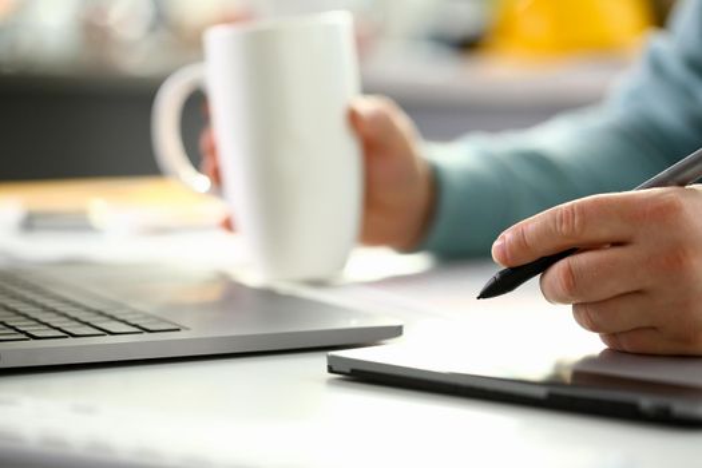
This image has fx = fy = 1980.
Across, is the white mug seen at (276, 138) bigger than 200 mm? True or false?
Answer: false
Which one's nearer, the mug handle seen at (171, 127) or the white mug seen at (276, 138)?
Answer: white mug
